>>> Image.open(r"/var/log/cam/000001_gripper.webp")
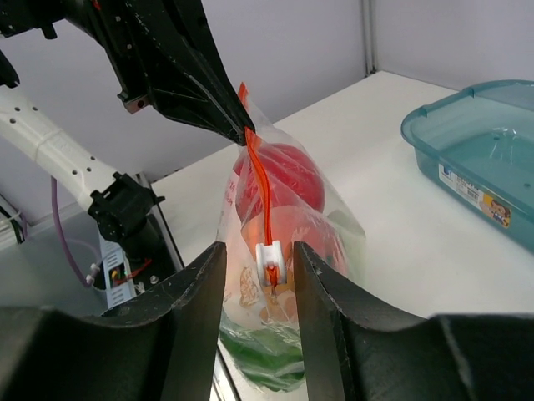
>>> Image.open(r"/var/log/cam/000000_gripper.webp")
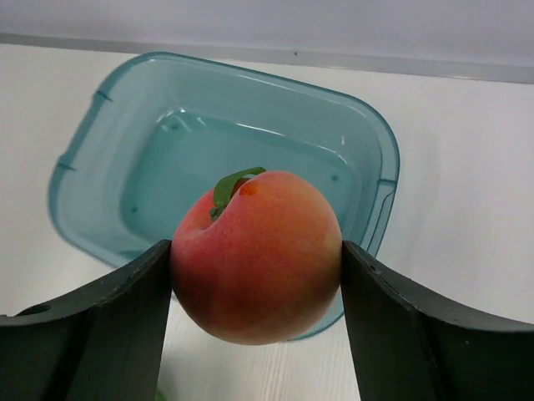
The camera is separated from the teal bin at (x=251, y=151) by seventeen inches.
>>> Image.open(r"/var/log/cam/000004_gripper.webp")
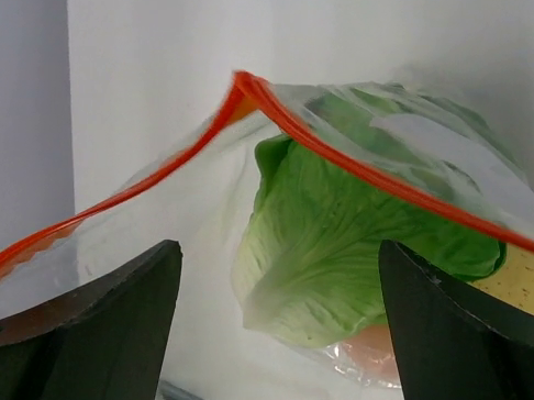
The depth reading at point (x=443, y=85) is ten inches.
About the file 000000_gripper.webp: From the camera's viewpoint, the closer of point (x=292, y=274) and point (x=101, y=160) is point (x=292, y=274).
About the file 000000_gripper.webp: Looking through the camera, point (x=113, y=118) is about sixteen inches away.
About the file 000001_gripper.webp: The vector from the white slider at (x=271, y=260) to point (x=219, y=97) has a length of five inches.
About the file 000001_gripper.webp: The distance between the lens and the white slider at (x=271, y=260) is six inches.
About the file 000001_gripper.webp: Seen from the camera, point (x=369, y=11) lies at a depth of thirty-four inches.
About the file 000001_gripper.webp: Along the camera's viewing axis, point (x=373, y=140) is twenty-seven inches out.
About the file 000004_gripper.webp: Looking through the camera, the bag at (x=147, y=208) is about nineteen inches away.
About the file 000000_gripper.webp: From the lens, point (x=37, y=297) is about seventeen inches away.
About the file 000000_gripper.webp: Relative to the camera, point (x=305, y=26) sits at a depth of sixteen inches.
